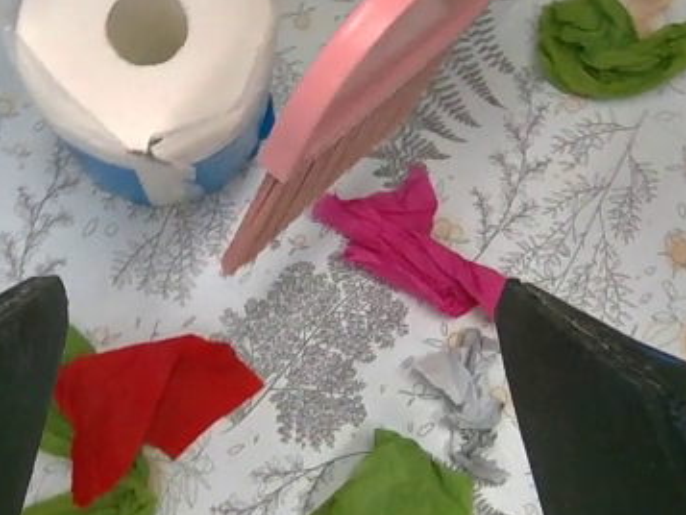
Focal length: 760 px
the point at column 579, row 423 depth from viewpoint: 0.115 metres.
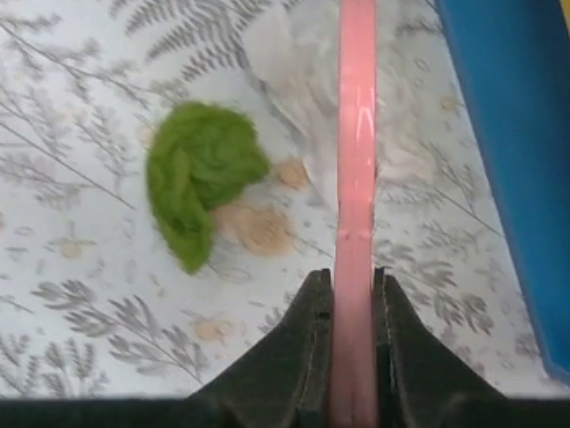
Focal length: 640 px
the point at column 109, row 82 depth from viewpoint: 0.370 metres.
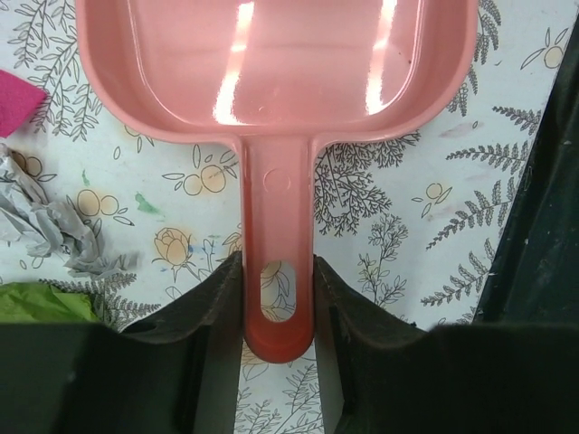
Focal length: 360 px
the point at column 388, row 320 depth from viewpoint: 0.079 metres.
